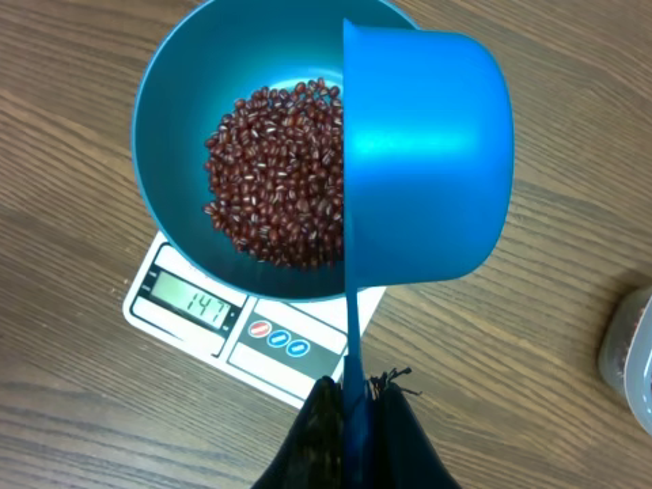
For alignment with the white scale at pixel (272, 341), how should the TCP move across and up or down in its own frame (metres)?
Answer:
left: 0.067 m, then down: 0.114 m
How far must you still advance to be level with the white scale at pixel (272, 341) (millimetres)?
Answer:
around 171 mm
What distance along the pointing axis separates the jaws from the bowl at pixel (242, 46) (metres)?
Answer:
around 0.208 m
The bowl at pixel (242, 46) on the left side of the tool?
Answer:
yes
